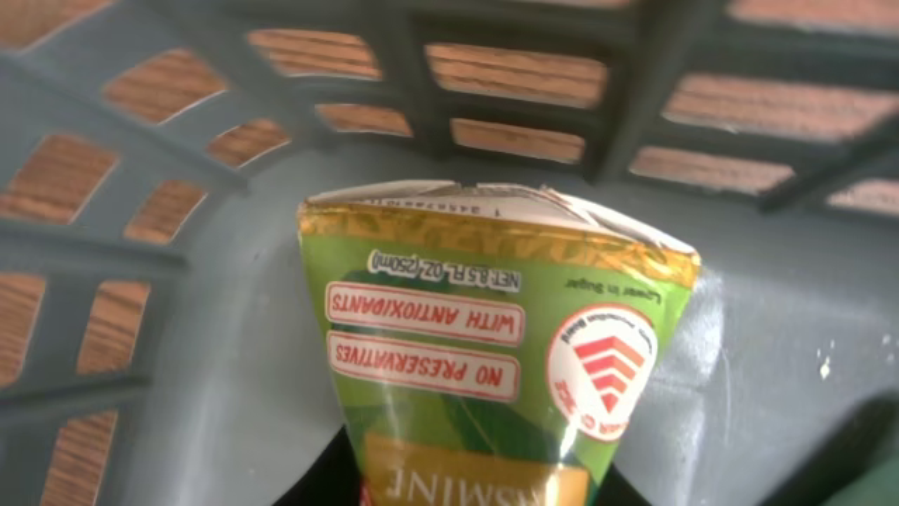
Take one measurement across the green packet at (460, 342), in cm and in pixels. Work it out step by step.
Physical size ≈ 4.8 cm
Edges: (326, 342), (666, 342)
Size in pixels = 666 - 326 = 340 px
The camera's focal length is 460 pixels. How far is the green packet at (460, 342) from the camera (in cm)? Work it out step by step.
Depth = focal length * physical size / size in pixels = 460 * 4.8 / 340 = 6.5 cm
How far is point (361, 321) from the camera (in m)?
0.06
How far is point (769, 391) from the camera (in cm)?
11.3
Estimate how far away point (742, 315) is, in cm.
11.5
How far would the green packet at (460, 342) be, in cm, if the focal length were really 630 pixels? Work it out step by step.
Depth = focal length * physical size / size in pixels = 630 * 4.8 / 340 = 8.9 cm
